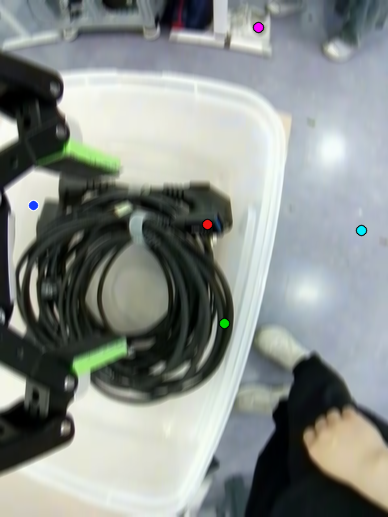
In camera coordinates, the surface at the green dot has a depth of 8.0 inches.
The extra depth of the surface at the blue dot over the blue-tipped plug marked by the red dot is 2.6 inches.
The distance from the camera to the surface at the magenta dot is 44.0 inches.
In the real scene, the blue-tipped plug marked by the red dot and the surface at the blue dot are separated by 8.1 inches, point to point.
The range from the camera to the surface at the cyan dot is 44.7 inches.
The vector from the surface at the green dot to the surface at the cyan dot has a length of 47.3 inches.
